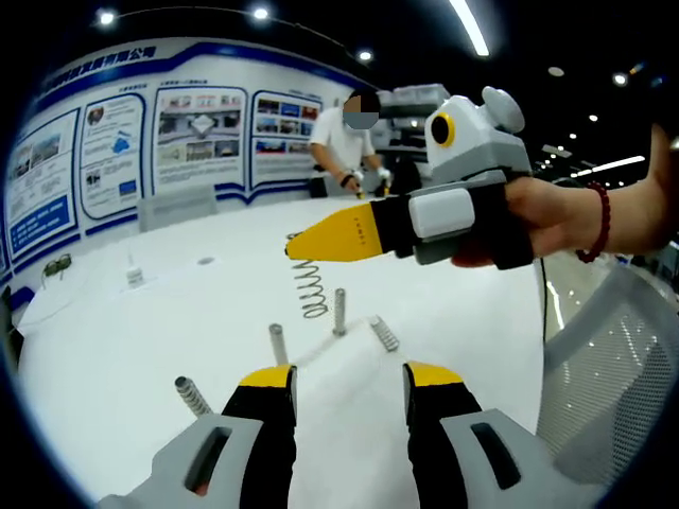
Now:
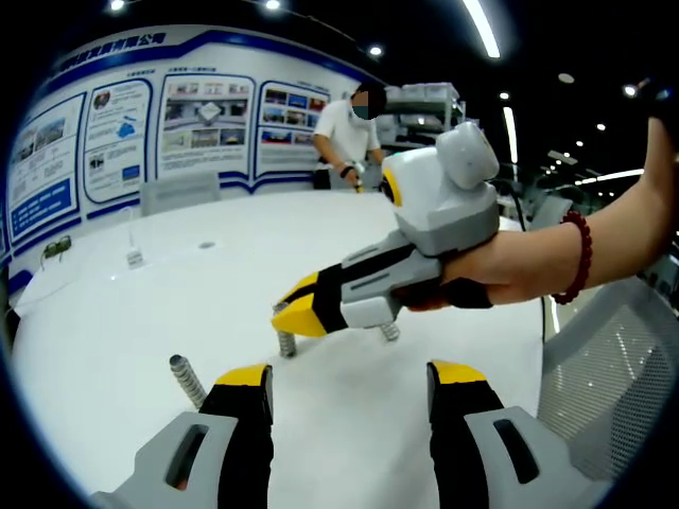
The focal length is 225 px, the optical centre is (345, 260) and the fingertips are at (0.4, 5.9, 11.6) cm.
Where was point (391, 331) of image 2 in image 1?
[390, 342]
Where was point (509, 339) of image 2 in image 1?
[508, 341]
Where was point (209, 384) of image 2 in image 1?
[227, 391]
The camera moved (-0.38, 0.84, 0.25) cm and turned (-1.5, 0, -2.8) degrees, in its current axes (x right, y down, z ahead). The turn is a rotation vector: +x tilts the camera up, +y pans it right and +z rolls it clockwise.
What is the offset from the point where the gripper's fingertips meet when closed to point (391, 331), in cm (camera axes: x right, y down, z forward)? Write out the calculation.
Match in image 1: (390, 342)
Lens distortion: small
Without the rotation = (390, 342) rotated by (1.5, 0, 2.8) degrees = (386, 337)
Parallax in y = 337 - 331 = 6 px, too small to triangulate
Depth by eye ≈ 23.4 cm
Right of the camera ≈ 5.0 cm
Down from the camera ≈ 7.8 cm
Offset = (right, down, depth) - fingertips = (5.0, 7.8, 23.4) - (0.4, 5.9, 11.6) = (4.6, 1.9, 11.8) cm
If I closed now, would that point be between the fingertips? no
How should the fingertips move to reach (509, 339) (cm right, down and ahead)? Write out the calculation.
Match in image 1: (508, 341)
Lens distortion: too large to triangulate
Depth by eye ≈ 22.2 cm
Right of the camera ≈ 21.5 cm
Down from the camera ≈ 10.4 cm
Offset = (right, down, depth) - fingertips = (21.5, 10.4, 22.2) - (0.4, 5.9, 11.6) = (21.1, 4.5, 10.6) cm
If I closed now, would that point be between the fingertips? no
